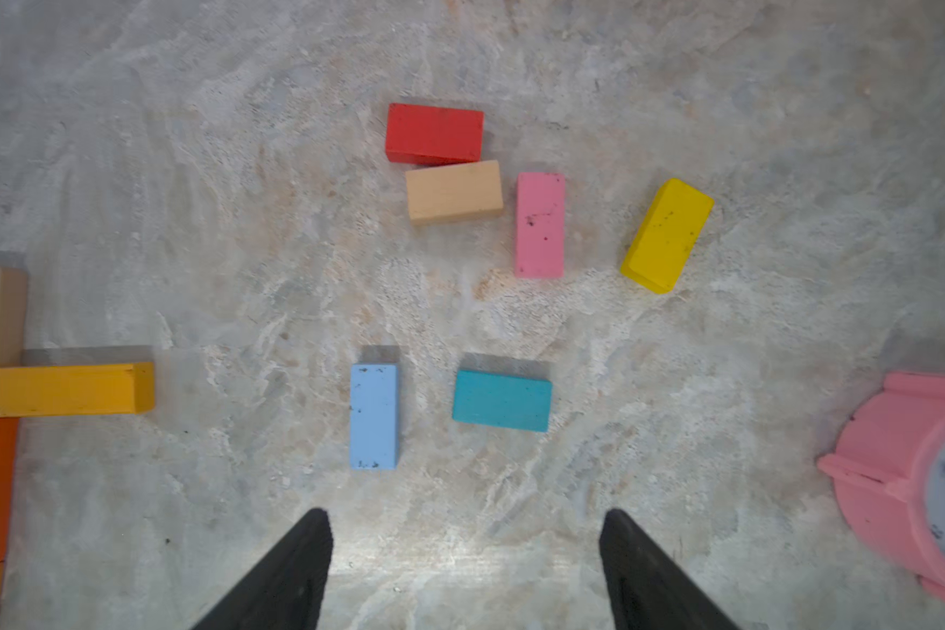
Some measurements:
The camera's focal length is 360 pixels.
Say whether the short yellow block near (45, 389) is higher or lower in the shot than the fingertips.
Higher
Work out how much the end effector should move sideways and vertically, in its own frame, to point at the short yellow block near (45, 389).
271 mm left, 49 mm down
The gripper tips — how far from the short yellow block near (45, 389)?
About 302 mm
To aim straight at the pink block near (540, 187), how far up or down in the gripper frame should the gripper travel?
58 mm up
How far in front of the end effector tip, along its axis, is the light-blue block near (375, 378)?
About 127 mm
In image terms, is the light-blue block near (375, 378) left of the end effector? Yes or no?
Yes
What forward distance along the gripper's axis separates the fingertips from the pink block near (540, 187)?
About 179 mm
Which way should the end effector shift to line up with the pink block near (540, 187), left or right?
Right
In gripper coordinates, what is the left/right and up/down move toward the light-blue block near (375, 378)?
61 mm left, 43 mm down
